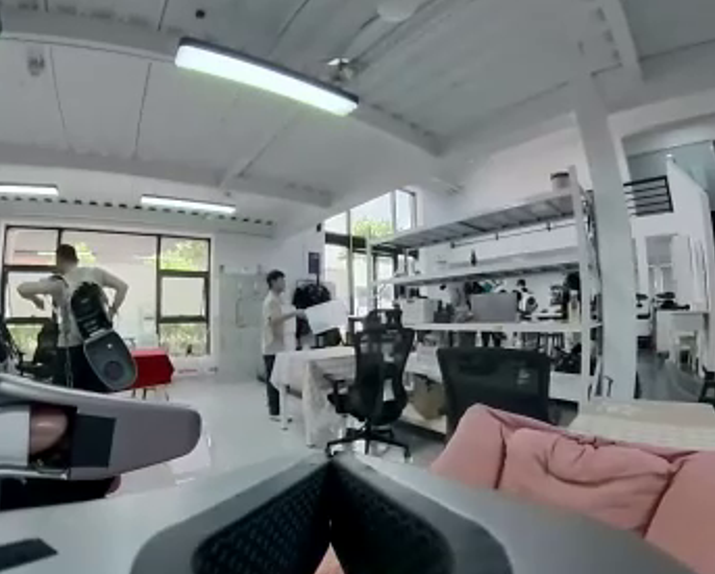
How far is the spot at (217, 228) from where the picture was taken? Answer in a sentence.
In this image, the depth of the spot at (217, 228) is roughly 4.84 m.

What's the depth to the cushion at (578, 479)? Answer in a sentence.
The range from the camera to the cushion at (578, 479) is 0.50 m.

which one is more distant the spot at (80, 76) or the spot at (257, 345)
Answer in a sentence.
Given the spot at (80, 76) and the spot at (257, 345), the farther one from the lens is the spot at (257, 345).

